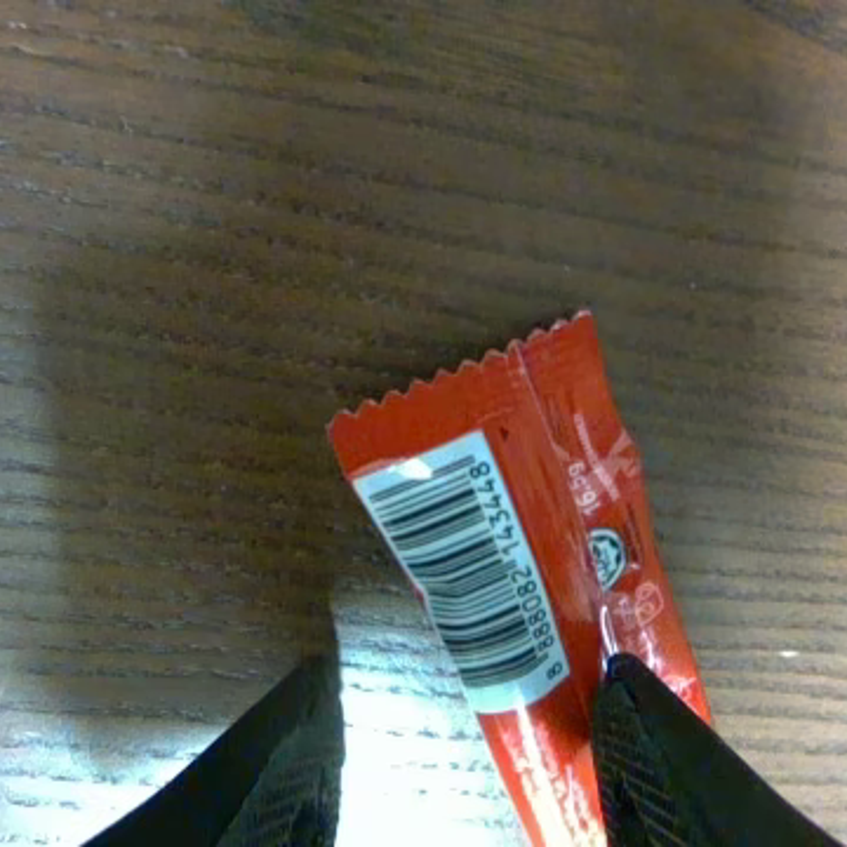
A gripper closing on the white barcode label needs an opening of about 1.3 cm.
From where the picture was taken, the white barcode label is about 8.3 cm away.
